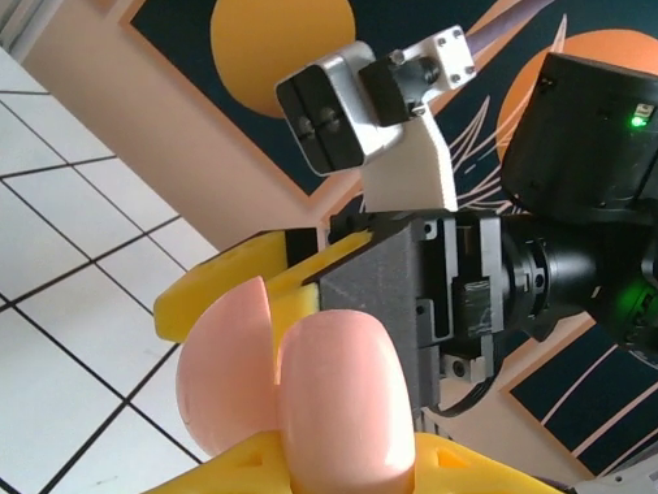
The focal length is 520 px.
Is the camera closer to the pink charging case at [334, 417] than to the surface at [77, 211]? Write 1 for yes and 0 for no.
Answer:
1
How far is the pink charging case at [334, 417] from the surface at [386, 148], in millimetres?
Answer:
140
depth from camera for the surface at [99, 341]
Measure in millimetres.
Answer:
379
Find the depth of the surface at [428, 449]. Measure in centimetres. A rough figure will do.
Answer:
8
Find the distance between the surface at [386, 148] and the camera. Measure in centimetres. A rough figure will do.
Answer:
20
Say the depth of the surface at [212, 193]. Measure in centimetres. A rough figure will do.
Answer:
69
